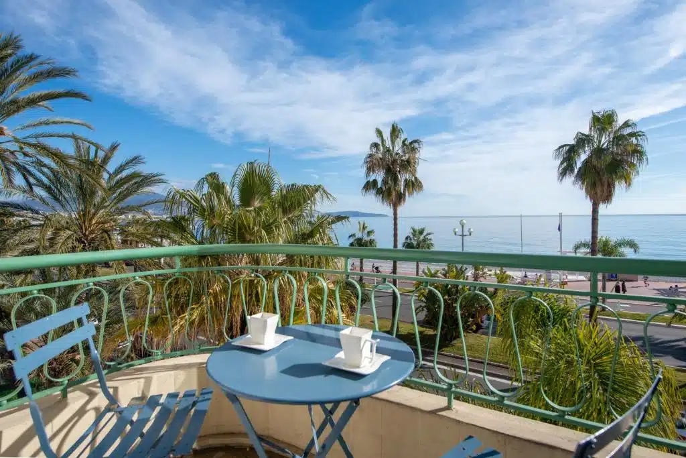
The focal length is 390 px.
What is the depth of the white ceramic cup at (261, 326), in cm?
188.0
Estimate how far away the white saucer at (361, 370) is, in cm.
161.4
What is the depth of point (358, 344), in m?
1.581
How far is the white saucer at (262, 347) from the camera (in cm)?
190.4
